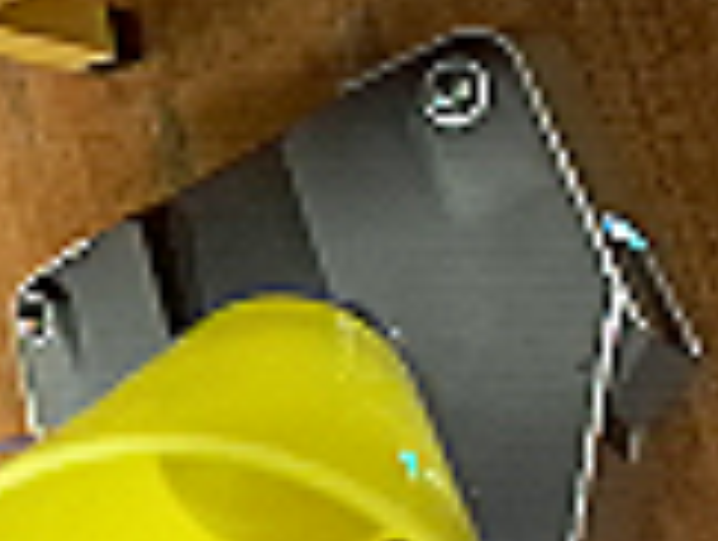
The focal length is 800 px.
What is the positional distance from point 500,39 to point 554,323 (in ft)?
0.73

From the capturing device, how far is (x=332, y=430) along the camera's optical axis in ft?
0.41

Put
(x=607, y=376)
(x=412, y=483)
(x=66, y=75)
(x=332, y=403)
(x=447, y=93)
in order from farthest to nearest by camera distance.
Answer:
(x=66, y=75) → (x=447, y=93) → (x=607, y=376) → (x=332, y=403) → (x=412, y=483)

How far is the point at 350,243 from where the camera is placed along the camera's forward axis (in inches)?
26.95

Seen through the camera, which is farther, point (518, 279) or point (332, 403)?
point (518, 279)

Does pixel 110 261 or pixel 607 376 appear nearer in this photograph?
pixel 607 376

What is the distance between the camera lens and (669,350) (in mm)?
609

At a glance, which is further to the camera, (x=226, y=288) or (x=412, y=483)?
(x=226, y=288)

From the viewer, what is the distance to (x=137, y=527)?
15.0 centimetres

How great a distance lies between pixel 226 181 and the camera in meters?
0.81

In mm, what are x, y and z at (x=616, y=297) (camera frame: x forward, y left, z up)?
(580, -181, -18)

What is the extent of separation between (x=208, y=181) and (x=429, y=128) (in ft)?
0.91

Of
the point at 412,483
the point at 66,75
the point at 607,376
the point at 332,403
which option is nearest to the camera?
the point at 412,483

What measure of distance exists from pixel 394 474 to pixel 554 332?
50.2 centimetres

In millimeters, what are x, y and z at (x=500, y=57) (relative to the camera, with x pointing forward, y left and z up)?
(625, -111, 167)

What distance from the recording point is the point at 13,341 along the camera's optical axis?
1297 millimetres

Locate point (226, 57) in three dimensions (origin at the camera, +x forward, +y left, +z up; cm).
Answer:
(106.0, 17.9, 28.8)

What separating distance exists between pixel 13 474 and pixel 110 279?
2.415ft

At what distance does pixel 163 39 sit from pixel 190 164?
18.1 centimetres

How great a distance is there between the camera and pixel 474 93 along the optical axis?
63.2 cm

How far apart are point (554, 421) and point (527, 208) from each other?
0.16 m

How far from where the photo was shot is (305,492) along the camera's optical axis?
0.513 ft

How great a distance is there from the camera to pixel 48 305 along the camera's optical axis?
2.817 feet
